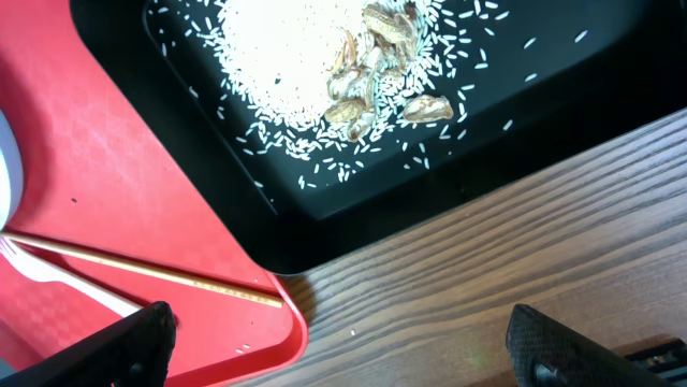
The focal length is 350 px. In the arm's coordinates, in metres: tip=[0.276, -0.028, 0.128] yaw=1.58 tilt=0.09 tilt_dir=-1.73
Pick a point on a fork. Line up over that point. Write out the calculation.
Fork: pixel (39, 270)
Where the gripper would land: (360, 161)
Error right in the picture ~ -0.264 m
Error up in the picture ~ -0.107 m
Picture right, in the arm's axes = (cos(yaw), sin(yaw)) = (cos(1.58), sin(1.58)) = (-0.009, 1.000)
Picture up, in the arm's axes = (-sin(yaw), cos(yaw)) = (-1.000, -0.009)
Move = error right * picture right + error up * picture up = -0.264 * (-0.009, 1.000) + (-0.107) * (-1.000, -0.009) = (0.109, -0.263) m
New position = tip + move = (0.276, -0.028) + (0.109, -0.263) = (0.385, -0.291) m
Length of the move = sqrt(0.109**2 + (-0.263)**2) = 0.285 m
Lined up to begin with (within 0.02 m)? 0.285 >= 0.02, so no
